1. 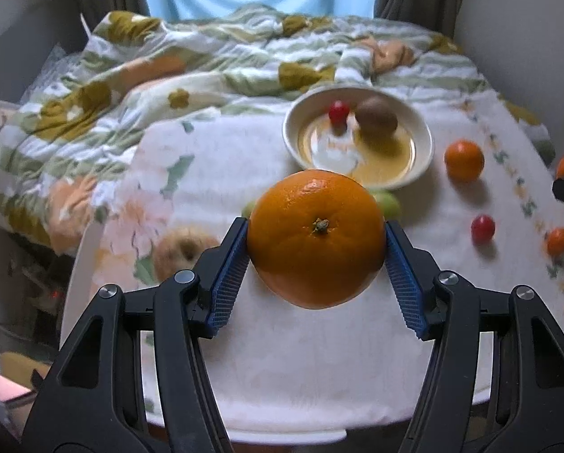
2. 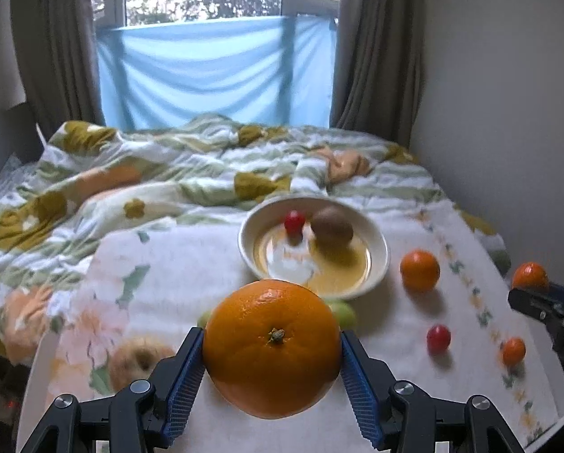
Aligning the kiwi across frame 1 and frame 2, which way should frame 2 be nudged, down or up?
Up
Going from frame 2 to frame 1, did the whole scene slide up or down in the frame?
Up
